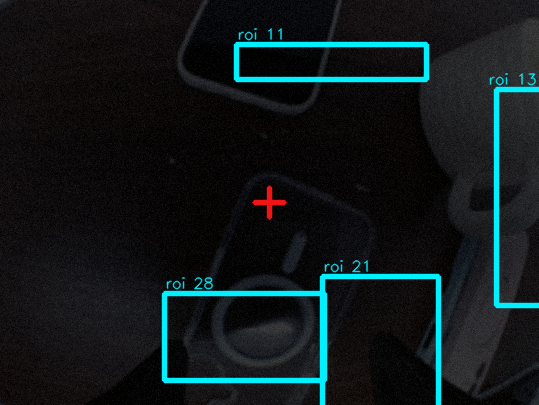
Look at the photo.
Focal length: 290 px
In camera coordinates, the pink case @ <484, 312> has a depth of 15.1 centimetres.
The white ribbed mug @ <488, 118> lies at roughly 11.3 centimetres from the camera.
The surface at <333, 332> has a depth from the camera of 15.2 centimetres.
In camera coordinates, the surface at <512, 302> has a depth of 16.5 centimetres.
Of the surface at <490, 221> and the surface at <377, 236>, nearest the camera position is the surface at <490, 221>.
